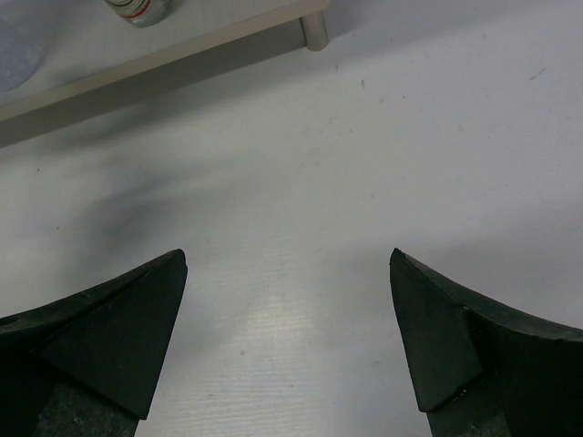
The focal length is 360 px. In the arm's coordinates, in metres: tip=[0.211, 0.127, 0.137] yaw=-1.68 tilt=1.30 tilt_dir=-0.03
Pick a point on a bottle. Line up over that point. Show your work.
Bottle: at (155, 13)
Spot straight below the gripper: (339, 310)
Offset right in the image ≈ -0.158 m
Offset up in the image ≈ 0.279 m
Image right, in the arm's axes = (cos(yaw), sin(yaw)) = (cos(-1.68), sin(-1.68)) = (-0.109, -0.994)
Image up, in the arm's axes = (-sin(yaw), cos(yaw)) = (0.994, -0.109)
Move = offset right × image right + offset up × image up = -0.158 × (-0.109, -0.994) + 0.279 × (0.994, -0.109) = (0.295, 0.127) m
New position = tip + move = (0.211, 0.127) + (0.295, 0.127) = (0.506, 0.254) m
Distance to move = √(0.295² + 0.127²) = 0.321 m
Lined up already (within 0.02 m)? 0.321 ≥ 0.02, so no
